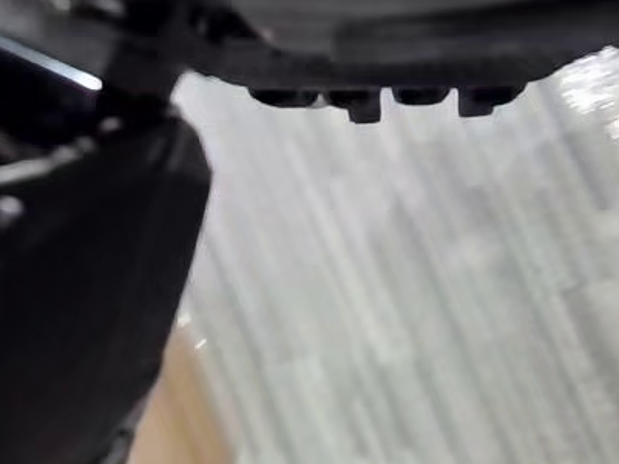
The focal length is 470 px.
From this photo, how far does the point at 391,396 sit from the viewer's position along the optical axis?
2.957ft

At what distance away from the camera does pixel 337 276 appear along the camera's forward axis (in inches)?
35.37

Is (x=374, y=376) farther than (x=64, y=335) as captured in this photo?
Yes

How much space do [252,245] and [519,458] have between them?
61.8cm

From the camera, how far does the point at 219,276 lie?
3.541 ft

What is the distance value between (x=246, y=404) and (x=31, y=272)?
1177 mm

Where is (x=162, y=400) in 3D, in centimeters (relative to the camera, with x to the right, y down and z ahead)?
(-33.2, 38.4, 113.3)

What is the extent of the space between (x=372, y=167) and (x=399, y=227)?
4.45 inches

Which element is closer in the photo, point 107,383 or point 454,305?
point 107,383

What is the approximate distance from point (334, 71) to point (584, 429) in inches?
32.79

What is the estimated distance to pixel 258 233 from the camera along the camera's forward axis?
3.213 feet

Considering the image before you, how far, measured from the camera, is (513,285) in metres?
0.711

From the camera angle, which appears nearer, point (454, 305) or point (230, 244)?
point (454, 305)

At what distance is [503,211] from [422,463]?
0.515m

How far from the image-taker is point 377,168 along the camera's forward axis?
78.7 centimetres

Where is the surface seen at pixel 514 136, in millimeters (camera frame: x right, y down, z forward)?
(298, -137, 650)

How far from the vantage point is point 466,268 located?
2.449 feet

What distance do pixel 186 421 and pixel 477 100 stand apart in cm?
121.3

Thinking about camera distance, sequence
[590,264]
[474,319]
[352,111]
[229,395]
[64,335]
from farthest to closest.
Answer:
1. [229,395]
2. [474,319]
3. [590,264]
4. [352,111]
5. [64,335]

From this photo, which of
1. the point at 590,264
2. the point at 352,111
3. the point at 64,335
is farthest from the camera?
the point at 590,264

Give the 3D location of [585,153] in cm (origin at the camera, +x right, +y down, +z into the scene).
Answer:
(37.4, -10.5, 60.3)

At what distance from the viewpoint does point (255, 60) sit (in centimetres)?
6.0

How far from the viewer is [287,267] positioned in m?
0.959
